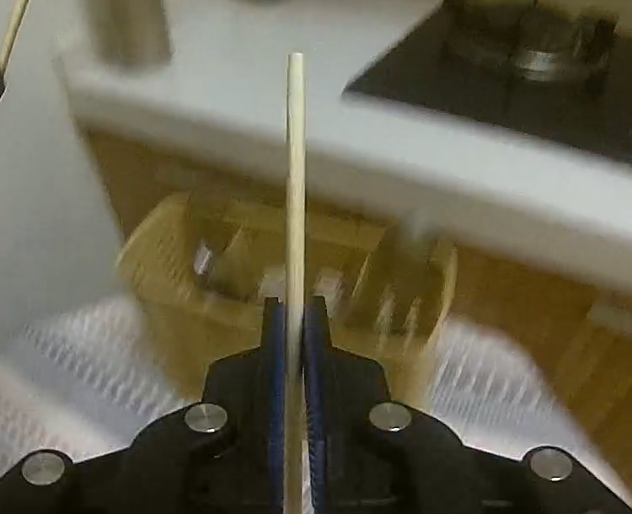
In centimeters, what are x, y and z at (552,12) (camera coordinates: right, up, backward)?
(29.7, 29.3, -54.3)

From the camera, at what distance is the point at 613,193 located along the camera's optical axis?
355mm

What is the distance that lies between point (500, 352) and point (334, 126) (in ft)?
0.762

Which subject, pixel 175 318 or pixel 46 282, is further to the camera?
pixel 46 282

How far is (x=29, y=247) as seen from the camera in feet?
1.936

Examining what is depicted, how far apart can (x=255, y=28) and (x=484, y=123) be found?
14.24 inches

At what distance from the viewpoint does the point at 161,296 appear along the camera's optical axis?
27.1 cm

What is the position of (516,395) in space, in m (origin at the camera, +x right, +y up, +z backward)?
(0.145, -0.104, -0.351)

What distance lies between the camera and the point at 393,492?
6.7 centimetres

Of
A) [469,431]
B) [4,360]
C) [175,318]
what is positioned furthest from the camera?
[4,360]

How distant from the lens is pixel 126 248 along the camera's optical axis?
0.965 feet

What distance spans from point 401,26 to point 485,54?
0.470ft

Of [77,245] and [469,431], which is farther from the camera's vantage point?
[77,245]

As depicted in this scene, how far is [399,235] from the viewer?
0.279 metres

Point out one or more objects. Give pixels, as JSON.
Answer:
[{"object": "utensil basket", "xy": [161, 266]}]

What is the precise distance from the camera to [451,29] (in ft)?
1.872

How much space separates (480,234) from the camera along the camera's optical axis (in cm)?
39.3

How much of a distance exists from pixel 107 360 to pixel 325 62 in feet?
1.232
